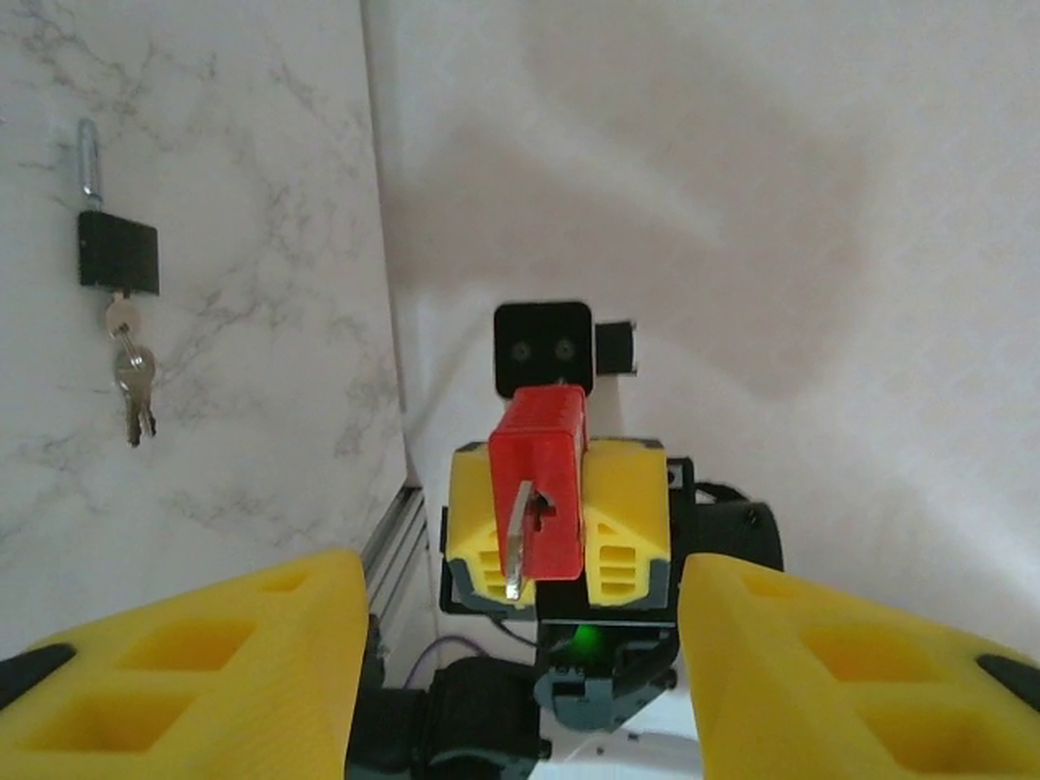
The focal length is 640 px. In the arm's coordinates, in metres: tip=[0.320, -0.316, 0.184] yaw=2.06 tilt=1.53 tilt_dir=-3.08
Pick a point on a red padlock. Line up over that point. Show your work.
Red padlock: at (545, 480)
Going straight down, the gripper lands: left of the image
Gap right in the image ≈ 0.043 m
Gap up in the image ≈ 0.040 m
Image right, in the arm's axes = (cos(yaw), sin(yaw)) = (cos(2.06), sin(2.06)) = (-0.470, 0.883)
Image up, in the arm's axes = (-sin(yaw), cos(yaw)) = (-0.883, -0.470)
Move = gap right × image right + gap up × image up = 0.043 × (-0.470, 0.883) + 0.040 × (-0.883, -0.470) = (-0.056, 0.019) m
New position = tip + move = (0.320, -0.316) + (-0.056, 0.019) = (0.264, -0.297) m
Distance to move = √((-0.056)² + 0.019²) = 0.059 m
Already lined up (within 0.02 m)? 0.059 ≥ 0.02, so no
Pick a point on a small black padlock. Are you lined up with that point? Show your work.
Small black padlock: at (117, 252)
Going straight down, the gripper lands: left of the image
Gap right in the image ≈ 0.057 m
Gap up in the image ≈ 0.149 m
Image right, in the arm's axes = (cos(yaw), sin(yaw)) = (cos(2.06), sin(2.06)) = (-0.470, 0.883)
Image up, in the arm's axes = (-sin(yaw), cos(yaw)) = (-0.883, -0.470)
Move = gap right × image right + gap up × image up = 0.057 × (-0.470, 0.883) + 0.149 × (-0.883, -0.470) = (-0.158, -0.020) m
New position = tip + move = (0.320, -0.316) + (-0.158, -0.020) = (0.162, -0.336) m
Distance to move = √((-0.158)² + (-0.020)²) = 0.159 m
Lined up (within 0.02 m)? 0.159 ≥ 0.02, so no
